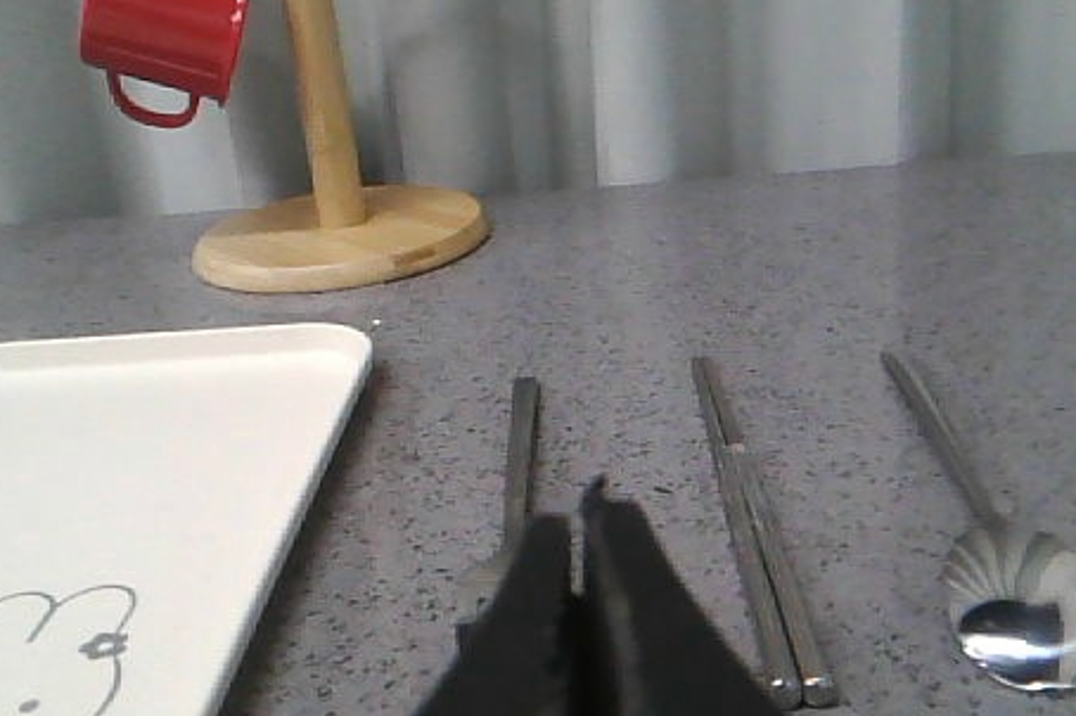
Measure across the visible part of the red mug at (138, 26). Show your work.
Actual span ~ 6.8 cm
Opposite edges: (83, 15), (238, 48)
Span in pixels = sqrt((238 - 83)**2 + (48 - 15)**2) = 158 px
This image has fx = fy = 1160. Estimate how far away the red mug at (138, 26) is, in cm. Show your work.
Distance from the camera = focal length * actual span / span in pixels = 1160 * 6.8 / 158 = 49.9 cm
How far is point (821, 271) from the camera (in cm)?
51.4
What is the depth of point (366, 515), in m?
0.35
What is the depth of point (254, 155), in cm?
69.5
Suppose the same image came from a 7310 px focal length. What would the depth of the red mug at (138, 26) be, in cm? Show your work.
Distance from the camera = focal length * actual span / span in pixels = 7310 * 6.8 / 158 = 314.6 cm
